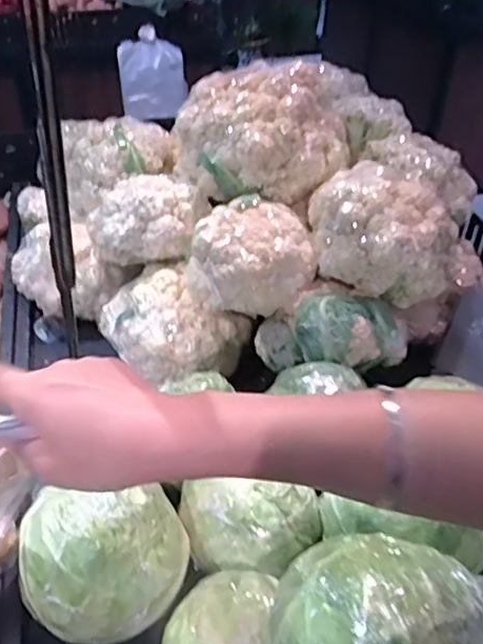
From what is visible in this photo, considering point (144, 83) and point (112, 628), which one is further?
point (144, 83)

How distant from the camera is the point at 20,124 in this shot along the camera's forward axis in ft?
7.589

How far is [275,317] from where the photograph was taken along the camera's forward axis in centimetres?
83.5

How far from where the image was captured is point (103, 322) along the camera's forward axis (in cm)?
89.8

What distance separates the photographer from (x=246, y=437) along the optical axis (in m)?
0.326

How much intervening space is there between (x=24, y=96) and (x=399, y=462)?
2.384 meters

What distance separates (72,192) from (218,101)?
1.128ft

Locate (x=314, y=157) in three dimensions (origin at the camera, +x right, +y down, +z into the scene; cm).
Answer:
(10.1, -23.2, 86.9)

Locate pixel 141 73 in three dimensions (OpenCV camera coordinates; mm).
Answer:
(-390, -968, 2351)

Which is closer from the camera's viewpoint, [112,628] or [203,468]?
[203,468]

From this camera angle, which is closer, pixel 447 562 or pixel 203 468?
pixel 203 468

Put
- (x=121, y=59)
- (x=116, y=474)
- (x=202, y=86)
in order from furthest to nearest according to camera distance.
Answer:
(x=121, y=59) > (x=202, y=86) > (x=116, y=474)

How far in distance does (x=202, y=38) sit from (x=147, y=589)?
7.713 feet

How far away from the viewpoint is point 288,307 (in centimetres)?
82.0

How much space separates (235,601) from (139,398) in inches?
11.28

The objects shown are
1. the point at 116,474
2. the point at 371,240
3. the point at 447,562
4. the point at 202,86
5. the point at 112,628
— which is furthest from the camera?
the point at 202,86

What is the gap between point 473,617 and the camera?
0.434m

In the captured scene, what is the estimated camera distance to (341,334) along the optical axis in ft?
2.541

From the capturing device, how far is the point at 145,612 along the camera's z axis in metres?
0.559

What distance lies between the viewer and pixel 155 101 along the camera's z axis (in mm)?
2426

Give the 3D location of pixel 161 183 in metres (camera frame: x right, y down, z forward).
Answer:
(-0.120, -0.207, 0.905)

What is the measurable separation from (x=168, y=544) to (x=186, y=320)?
1.126 feet

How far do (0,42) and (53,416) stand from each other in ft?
7.613
